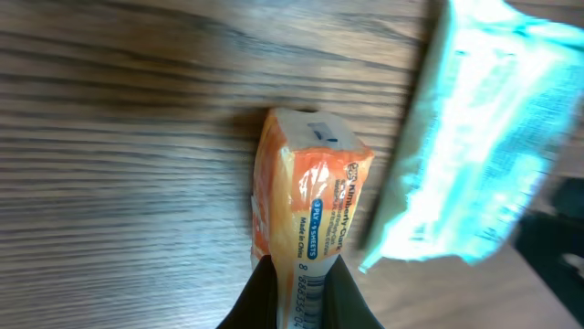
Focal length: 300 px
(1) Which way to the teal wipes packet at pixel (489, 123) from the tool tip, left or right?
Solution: right
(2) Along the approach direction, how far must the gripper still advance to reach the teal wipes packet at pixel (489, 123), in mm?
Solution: The teal wipes packet at pixel (489, 123): 46 mm.
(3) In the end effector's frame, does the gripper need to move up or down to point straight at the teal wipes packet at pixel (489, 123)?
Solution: You'd move up.
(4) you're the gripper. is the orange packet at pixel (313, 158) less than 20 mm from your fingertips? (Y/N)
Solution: N
